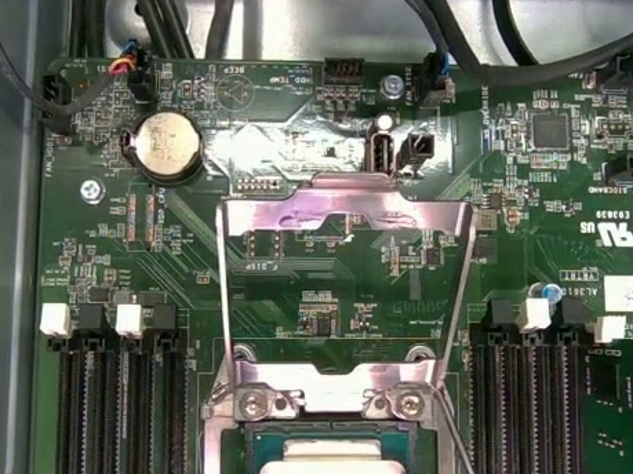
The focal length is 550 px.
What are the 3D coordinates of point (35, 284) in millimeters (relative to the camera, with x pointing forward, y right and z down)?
(164, -87, 15)

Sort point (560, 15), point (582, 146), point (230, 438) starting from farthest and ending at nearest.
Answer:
point (560, 15), point (582, 146), point (230, 438)

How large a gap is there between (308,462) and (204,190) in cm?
8.7

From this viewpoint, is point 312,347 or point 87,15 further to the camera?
point 87,15

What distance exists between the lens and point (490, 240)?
176 millimetres

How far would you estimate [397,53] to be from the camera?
0.650 feet

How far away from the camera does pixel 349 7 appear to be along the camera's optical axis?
0.200m

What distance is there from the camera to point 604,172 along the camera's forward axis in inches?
7.18

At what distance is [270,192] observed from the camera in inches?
6.86

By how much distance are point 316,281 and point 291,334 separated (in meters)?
0.018

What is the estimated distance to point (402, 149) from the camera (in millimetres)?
176

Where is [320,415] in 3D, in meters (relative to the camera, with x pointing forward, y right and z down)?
(0.156, 0.001, 0.052)

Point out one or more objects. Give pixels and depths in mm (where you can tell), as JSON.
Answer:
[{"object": "coin battery", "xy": [163, 148], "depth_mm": 168}, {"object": "cpu cover", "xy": [342, 205]}]

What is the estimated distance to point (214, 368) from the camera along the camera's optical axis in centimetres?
16.3

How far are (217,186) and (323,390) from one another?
2.79 inches

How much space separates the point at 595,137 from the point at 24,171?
0.595ft

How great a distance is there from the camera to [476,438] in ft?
0.536

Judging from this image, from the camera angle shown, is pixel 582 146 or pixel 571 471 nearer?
pixel 571 471
